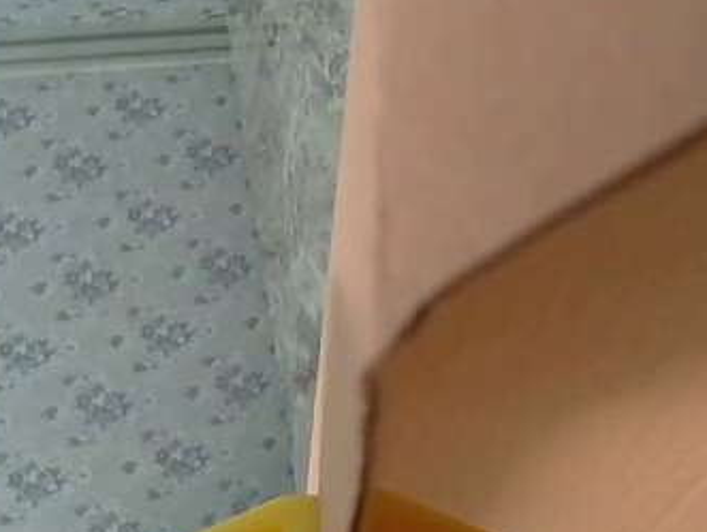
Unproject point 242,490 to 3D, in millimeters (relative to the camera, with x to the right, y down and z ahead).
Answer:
(-102, 204, 768)

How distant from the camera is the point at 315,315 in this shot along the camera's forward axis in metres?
0.581

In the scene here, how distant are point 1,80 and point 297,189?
398 mm

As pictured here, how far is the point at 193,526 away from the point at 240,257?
25.1 centimetres

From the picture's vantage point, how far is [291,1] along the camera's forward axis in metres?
0.537

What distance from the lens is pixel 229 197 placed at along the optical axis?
82.2 centimetres

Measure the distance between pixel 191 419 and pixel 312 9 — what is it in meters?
0.429

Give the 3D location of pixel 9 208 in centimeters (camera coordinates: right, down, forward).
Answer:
(-32.7, -5.5, 77.7)

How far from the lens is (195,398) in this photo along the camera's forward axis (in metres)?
0.776

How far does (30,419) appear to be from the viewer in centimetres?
74.4

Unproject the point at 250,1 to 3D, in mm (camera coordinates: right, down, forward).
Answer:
(-84, -216, 667)

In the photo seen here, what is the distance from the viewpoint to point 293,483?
0.784 metres

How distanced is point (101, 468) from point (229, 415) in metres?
0.123

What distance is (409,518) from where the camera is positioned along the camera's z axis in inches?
3.31

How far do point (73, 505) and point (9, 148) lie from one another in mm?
340

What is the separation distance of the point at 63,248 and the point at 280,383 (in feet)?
0.797

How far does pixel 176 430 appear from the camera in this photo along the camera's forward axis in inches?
30.23

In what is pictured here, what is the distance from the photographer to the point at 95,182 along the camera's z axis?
800mm
